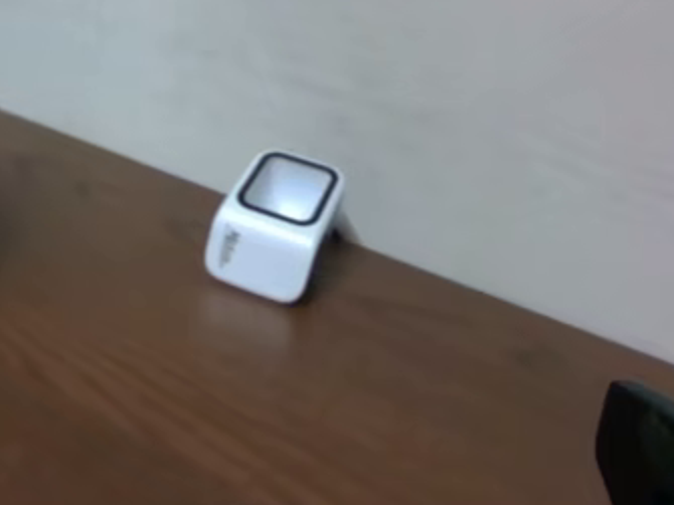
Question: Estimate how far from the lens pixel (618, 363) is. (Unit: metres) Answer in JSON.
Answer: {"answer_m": 0.600}

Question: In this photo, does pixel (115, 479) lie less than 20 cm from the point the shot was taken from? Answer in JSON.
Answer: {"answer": false}

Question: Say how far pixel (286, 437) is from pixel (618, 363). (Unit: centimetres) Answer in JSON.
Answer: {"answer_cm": 33.1}

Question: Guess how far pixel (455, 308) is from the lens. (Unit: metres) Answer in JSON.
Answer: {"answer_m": 0.612}

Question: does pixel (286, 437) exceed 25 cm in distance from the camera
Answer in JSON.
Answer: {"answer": true}

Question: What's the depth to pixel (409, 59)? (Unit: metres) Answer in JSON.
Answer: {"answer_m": 0.597}

